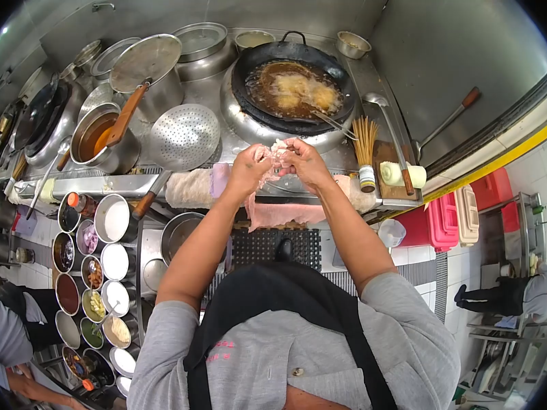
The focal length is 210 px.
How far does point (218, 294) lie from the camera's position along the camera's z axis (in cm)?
26.8

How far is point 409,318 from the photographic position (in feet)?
0.660

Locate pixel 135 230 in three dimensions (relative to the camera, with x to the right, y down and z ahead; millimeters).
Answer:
(-443, 79, 565)

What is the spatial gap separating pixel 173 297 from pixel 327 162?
25.01 inches

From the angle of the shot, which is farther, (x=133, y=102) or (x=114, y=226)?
(x=114, y=226)

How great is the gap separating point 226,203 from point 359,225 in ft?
0.860

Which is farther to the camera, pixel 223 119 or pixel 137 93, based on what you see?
pixel 223 119

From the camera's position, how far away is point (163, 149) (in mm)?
645

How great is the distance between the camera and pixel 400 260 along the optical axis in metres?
1.391

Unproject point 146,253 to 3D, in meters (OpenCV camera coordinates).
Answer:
(-0.765, 0.290, 1.076)

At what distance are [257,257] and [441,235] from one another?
1133 millimetres

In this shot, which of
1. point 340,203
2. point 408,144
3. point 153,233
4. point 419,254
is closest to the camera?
point 340,203

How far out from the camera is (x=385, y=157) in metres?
0.711

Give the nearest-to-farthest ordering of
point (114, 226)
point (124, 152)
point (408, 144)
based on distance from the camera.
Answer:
1. point (114, 226)
2. point (124, 152)
3. point (408, 144)

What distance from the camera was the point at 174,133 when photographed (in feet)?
2.184

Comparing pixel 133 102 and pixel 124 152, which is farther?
pixel 124 152

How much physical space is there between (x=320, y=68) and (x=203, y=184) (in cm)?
64.4

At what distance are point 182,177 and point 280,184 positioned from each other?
0.306 meters

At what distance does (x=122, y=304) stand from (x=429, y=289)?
204.4 cm

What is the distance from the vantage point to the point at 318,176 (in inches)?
16.03

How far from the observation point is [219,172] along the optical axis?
21.53 inches

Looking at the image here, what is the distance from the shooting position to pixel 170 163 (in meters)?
0.629

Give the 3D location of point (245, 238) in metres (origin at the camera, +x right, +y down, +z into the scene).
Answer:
(-0.177, 0.215, 1.329)
